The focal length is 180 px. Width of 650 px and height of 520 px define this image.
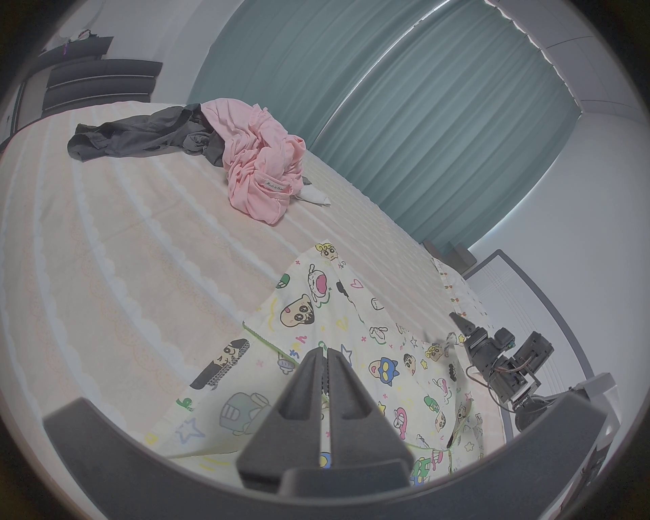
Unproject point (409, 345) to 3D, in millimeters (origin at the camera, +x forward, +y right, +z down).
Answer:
(308, 170, 170)

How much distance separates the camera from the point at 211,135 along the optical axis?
12.42 inches

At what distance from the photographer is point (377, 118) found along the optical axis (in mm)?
1063

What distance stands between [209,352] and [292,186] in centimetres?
35.2

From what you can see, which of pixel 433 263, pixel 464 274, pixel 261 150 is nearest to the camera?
pixel 261 150

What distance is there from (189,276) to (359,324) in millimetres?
234

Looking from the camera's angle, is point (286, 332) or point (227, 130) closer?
point (286, 332)

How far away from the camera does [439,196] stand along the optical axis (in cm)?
124.1

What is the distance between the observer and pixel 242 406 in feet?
0.370

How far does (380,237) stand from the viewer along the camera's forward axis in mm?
669

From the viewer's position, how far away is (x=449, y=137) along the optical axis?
3.242 ft

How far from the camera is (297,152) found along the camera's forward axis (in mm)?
352

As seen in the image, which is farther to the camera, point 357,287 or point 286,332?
point 357,287

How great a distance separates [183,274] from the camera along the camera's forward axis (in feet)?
0.529

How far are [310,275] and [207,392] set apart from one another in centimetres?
19.8

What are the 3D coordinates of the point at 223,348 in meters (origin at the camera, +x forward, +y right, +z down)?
(0.142, -0.096, 0.084)

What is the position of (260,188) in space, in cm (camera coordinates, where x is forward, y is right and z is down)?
(28.2, -11.1, -12.4)

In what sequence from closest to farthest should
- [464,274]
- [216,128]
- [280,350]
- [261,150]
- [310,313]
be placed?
[280,350], [310,313], [261,150], [216,128], [464,274]

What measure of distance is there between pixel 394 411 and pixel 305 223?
1.241 ft

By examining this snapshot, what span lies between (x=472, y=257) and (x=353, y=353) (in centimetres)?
157.2

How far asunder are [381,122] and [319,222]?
3.970 feet

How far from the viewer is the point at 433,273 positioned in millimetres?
843

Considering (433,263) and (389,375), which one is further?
(433,263)
